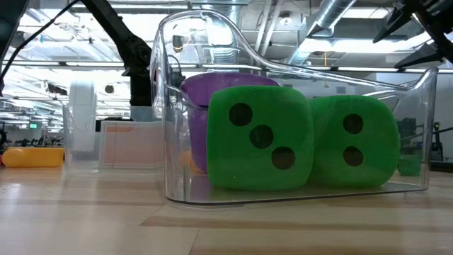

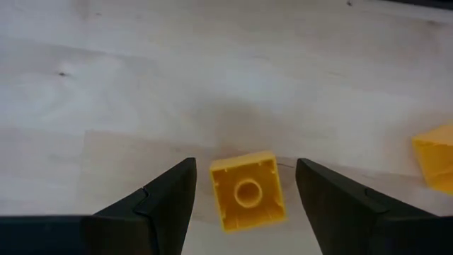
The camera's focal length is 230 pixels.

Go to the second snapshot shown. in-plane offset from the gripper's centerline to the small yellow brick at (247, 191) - 0 centimeters left / 1 centimeter down
